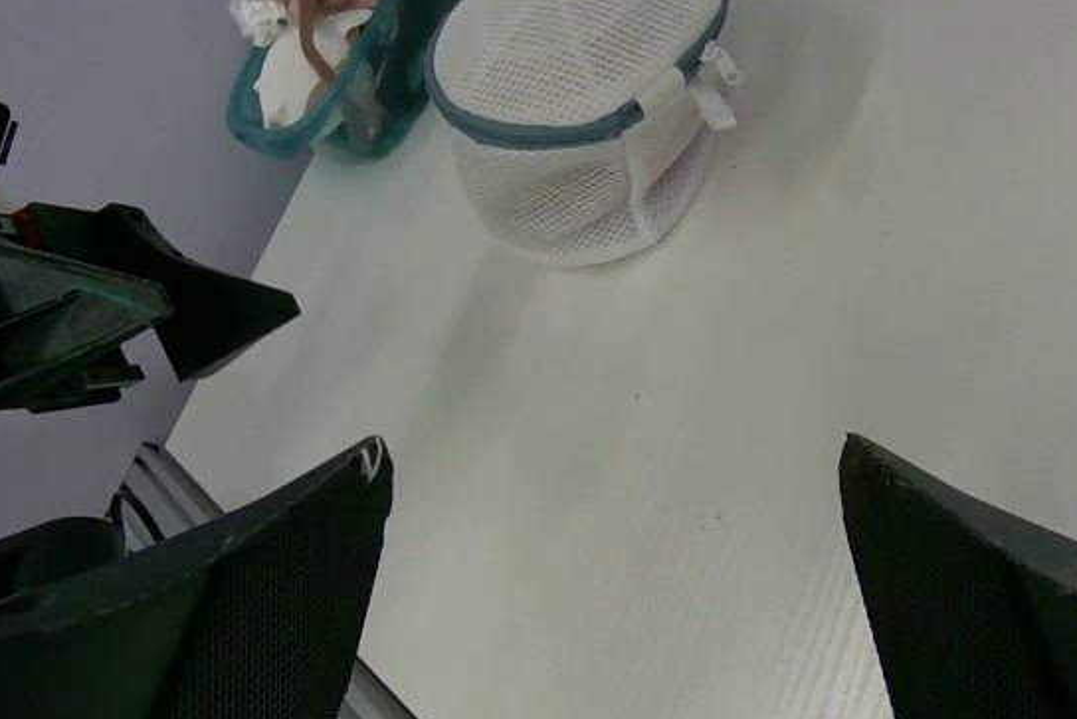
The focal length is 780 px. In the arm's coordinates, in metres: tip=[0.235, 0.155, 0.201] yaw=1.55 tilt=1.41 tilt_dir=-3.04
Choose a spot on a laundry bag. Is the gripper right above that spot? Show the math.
Laundry bag: pixel (579, 66)
Where the gripper would land: (925, 602)
Error right in the image ≈ -0.071 m
Error up in the image ≈ 0.218 m
Image right, in the arm's axes = (cos(yaw), sin(yaw)) = (cos(1.55), sin(1.55)) = (0.021, 1.000)
Image up, in the arm's axes = (-sin(yaw), cos(yaw)) = (-1.000, 0.021)
Move = error right × image right + error up × image up = -0.071 × (0.021, 1.000) + 0.218 × (-1.000, 0.021) = (-0.219, -0.066) m
Goal = tip + move = (0.235, 0.155) + (-0.219, -0.066) = (0.016, 0.089) m
Distance to move = √((-0.219)² + (-0.066)²) = 0.229 m
Lined up (within 0.02 m)? 0.229 ≥ 0.02, so no
